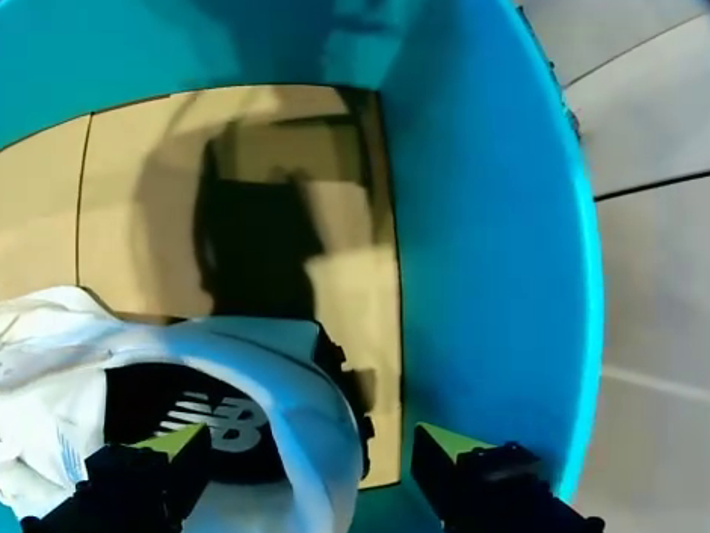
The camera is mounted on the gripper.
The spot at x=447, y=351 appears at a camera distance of 146 millimetres.
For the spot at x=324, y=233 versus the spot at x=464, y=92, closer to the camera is the spot at x=464, y=92.
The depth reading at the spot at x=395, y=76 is 179 millimetres.
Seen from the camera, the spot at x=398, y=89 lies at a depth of 178 millimetres.
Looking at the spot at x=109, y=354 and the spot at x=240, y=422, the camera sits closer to the spot at x=109, y=354.
